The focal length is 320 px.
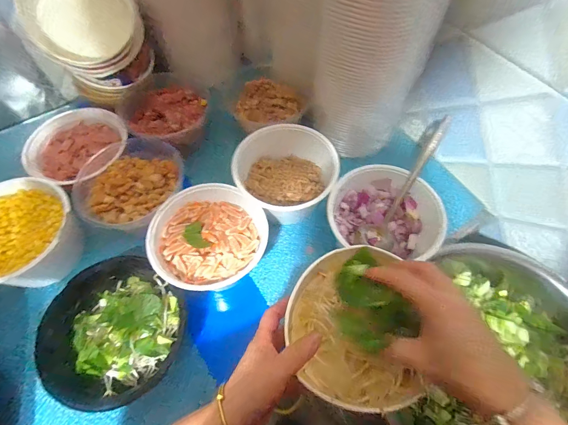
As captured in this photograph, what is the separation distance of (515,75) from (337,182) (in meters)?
0.289

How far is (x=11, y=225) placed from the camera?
492 millimetres

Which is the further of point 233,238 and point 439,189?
point 439,189

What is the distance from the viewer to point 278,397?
277 mm

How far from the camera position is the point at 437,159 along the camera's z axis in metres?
0.621

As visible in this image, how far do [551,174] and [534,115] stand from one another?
0.092 metres

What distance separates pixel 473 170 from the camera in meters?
0.584

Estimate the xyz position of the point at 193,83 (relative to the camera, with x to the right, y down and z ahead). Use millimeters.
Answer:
(-193, -274, 676)

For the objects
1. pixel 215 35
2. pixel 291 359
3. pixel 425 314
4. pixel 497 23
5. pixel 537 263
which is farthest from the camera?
pixel 215 35

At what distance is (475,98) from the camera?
51.0 centimetres

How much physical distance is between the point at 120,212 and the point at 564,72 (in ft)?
2.118

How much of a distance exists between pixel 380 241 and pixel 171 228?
0.330 m

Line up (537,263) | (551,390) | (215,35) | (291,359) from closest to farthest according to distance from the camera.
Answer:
(291,359) → (551,390) → (537,263) → (215,35)

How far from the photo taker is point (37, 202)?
51.0 cm

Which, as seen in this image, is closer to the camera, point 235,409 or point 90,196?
point 235,409

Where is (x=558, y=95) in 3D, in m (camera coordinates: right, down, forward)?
(0.359, -0.154, 0.417)

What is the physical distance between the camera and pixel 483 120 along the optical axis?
52.2cm

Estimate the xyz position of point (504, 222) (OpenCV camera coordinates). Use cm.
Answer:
(39.7, 1.8, 57.5)

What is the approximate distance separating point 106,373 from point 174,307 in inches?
4.63

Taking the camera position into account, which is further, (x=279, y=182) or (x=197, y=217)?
(x=279, y=182)

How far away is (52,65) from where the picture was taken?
68.9 cm

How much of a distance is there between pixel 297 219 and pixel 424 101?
311mm

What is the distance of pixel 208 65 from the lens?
67.0cm
